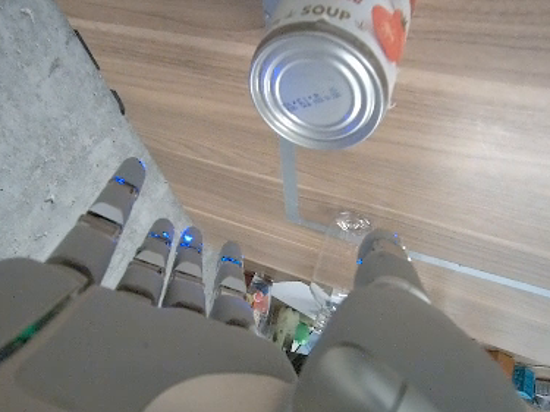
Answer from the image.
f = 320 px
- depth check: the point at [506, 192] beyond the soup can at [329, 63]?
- yes
